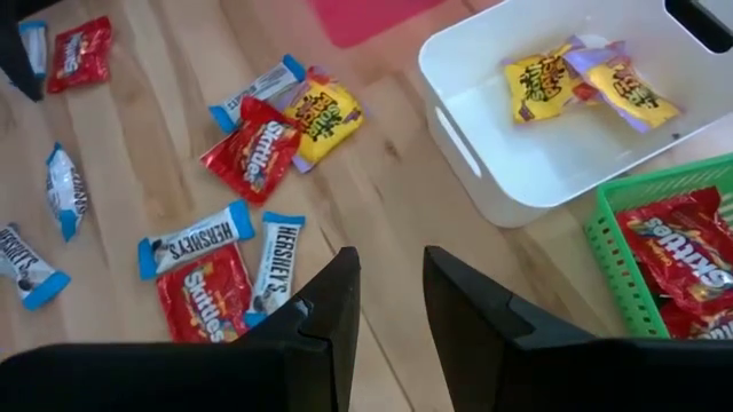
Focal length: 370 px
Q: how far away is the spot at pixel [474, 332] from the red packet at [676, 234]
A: roughly 25.1 cm
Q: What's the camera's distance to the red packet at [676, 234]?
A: roughly 24.1 cm
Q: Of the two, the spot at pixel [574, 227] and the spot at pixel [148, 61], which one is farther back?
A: the spot at pixel [148, 61]
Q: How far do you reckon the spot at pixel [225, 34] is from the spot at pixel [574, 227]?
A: roughly 37.2 cm
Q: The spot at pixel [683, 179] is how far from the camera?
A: roughly 23.4 cm
